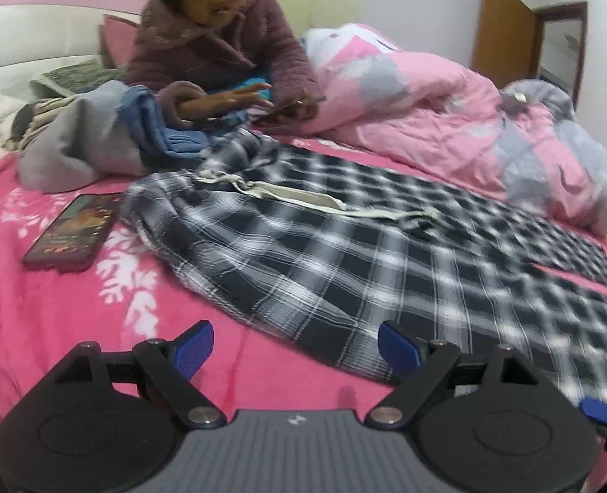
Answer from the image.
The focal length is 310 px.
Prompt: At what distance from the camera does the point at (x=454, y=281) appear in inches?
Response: 11.4 inches

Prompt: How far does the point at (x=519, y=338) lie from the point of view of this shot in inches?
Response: 8.7 inches

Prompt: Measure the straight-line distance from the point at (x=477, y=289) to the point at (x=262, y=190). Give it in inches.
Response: 10.9 inches

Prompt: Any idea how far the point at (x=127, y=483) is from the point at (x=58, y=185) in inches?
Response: 17.1 inches

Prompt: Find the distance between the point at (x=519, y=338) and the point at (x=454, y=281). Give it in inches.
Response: 3.7 inches

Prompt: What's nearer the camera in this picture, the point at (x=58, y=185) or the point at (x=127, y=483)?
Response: The point at (x=127, y=483)

